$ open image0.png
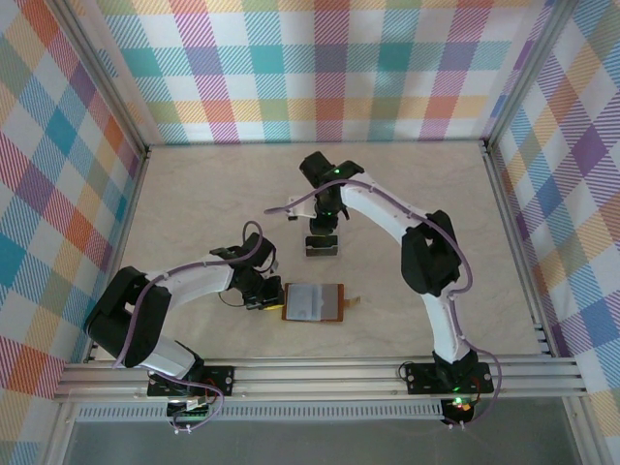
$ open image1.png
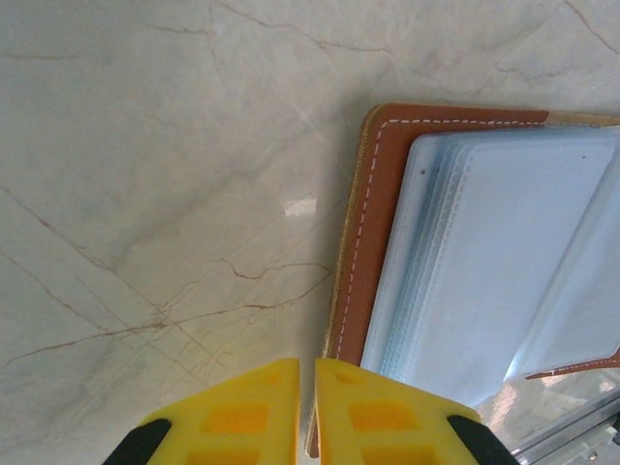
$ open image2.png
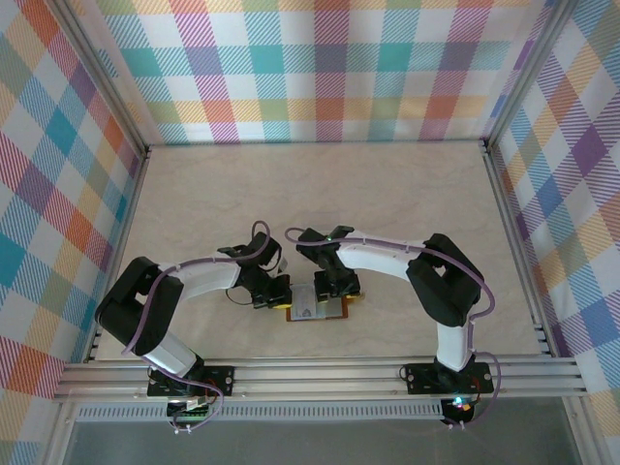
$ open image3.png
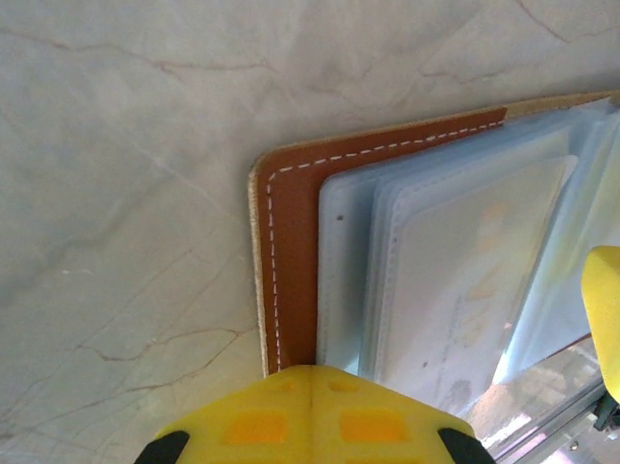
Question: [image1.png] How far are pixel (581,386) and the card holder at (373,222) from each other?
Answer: 23.2 cm.

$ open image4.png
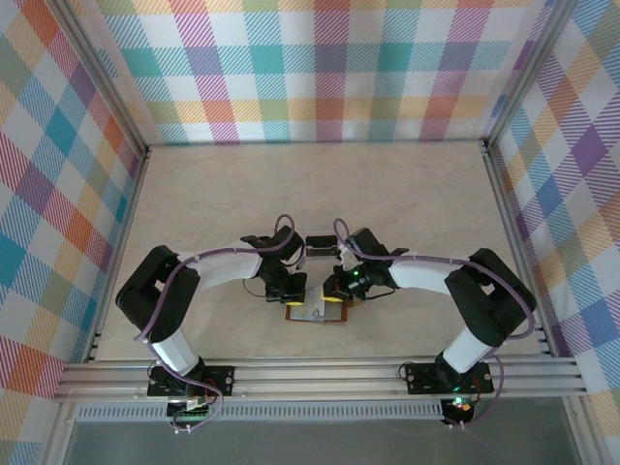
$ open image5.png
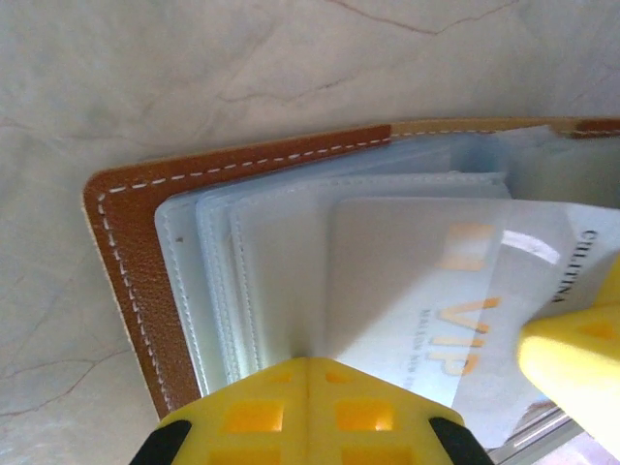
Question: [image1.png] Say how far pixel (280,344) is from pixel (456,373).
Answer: 5.5 cm.

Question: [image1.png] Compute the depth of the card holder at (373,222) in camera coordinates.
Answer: 8.5 cm.

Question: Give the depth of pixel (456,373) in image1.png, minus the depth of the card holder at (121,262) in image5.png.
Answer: 4.4 cm.

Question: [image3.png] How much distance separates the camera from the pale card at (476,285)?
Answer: 9.8 cm.

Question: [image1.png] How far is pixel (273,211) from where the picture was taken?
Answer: 7.9 cm.

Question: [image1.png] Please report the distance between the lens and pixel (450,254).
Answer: 8.7 cm.

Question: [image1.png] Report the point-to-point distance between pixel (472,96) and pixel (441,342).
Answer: 6.3 cm.

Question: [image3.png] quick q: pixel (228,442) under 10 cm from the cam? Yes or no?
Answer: Yes.

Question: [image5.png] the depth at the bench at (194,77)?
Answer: 6.1 cm.

